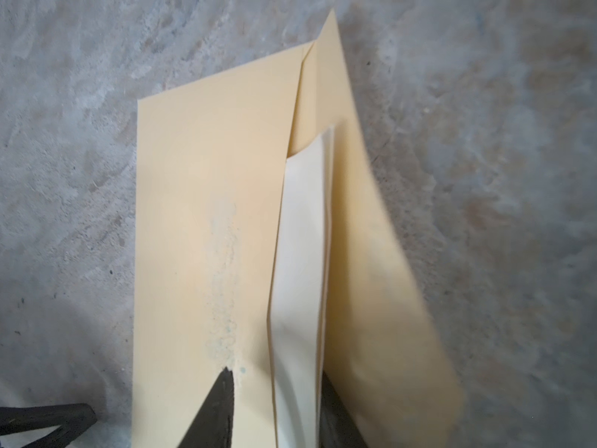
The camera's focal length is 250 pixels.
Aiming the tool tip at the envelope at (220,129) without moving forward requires 2.3 cm left and 7.7 cm up.
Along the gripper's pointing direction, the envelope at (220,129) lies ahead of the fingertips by 7.4 cm.
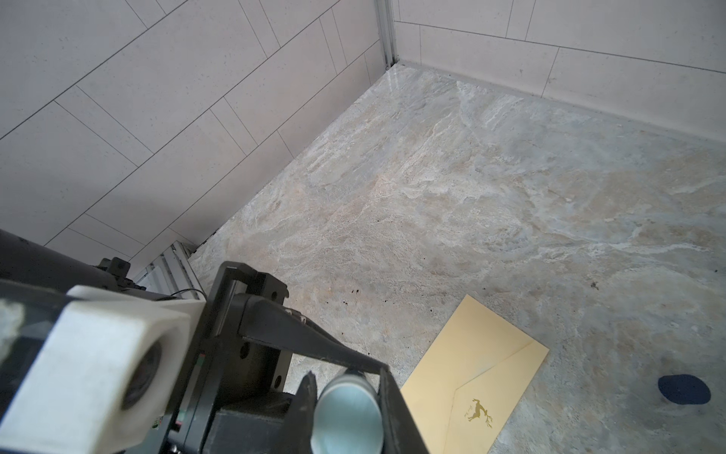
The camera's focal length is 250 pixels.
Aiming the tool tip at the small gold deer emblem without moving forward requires 16.2 cm right and 21.9 cm down.
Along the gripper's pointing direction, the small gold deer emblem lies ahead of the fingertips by 12.9 cm.
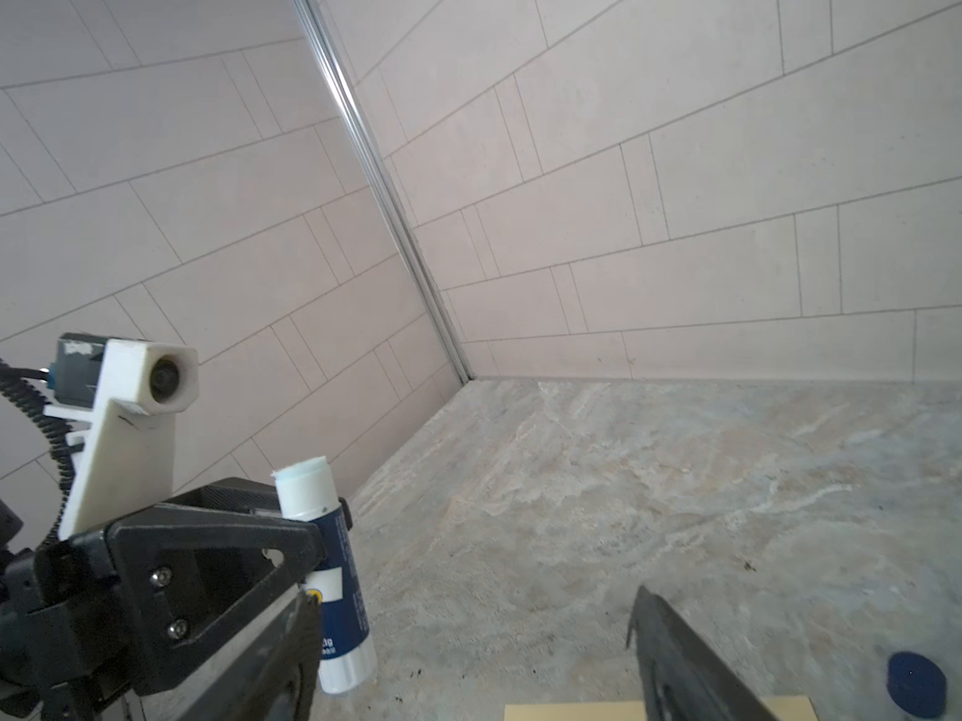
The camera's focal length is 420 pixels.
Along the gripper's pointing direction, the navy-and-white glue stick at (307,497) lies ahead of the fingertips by 7.8 cm.
